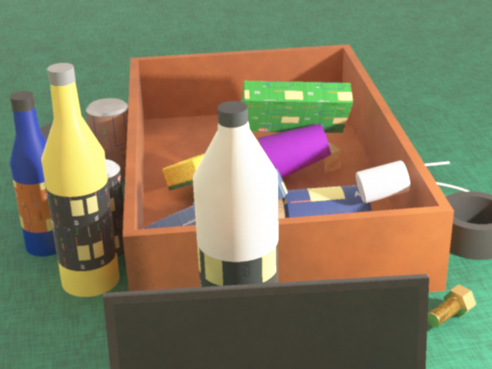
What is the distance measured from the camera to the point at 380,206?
4.122ft

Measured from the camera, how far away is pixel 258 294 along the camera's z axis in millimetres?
770

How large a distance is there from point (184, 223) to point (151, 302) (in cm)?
29.4

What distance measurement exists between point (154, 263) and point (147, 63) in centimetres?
58.8

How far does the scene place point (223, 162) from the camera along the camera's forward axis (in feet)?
2.737

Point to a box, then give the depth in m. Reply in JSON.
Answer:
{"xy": [297, 105], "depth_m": 1.279}

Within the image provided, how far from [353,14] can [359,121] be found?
0.709 m

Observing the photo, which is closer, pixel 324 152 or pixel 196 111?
pixel 324 152

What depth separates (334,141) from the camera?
1453 millimetres

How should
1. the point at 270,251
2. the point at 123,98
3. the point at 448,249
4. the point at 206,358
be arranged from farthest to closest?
the point at 123,98, the point at 448,249, the point at 270,251, the point at 206,358

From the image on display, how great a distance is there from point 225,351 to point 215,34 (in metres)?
1.286

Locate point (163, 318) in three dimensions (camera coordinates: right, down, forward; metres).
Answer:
(-0.076, 0.124, 0.772)

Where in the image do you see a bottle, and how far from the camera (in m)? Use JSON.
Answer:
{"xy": [78, 194], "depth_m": 1.009}

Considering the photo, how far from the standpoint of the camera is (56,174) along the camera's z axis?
0.998 m

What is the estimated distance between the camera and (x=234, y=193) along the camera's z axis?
0.833m

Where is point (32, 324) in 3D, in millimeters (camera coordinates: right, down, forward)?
(-265, 173, 1037)

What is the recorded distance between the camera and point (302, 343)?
78.9 cm

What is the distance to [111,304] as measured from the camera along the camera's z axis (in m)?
0.765

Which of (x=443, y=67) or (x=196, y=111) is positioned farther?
(x=443, y=67)
